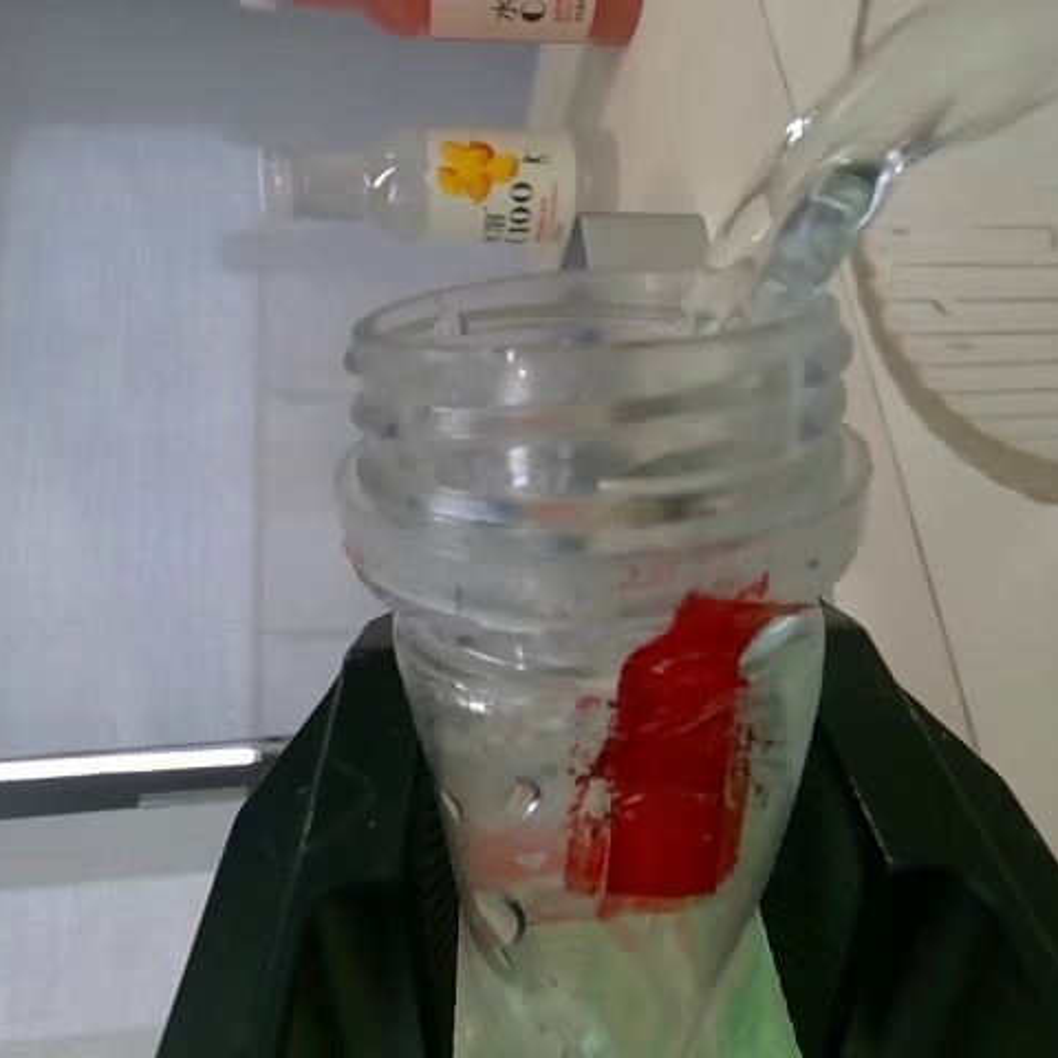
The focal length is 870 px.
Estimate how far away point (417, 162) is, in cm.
47.0
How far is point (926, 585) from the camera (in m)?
0.227
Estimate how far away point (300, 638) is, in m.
0.693
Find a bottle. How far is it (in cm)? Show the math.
Pixel: (433, 186)
Edge pixels: (262, 179), (613, 189)
Span in pixels = sqrt((613 - 262)**2 + (189 - 179)**2) = 351 px
Actual span ~ 19.0 cm
Distance from the camera = focal length * actual span / span in pixels = 870 * 19.0 / 351 = 47.1 cm
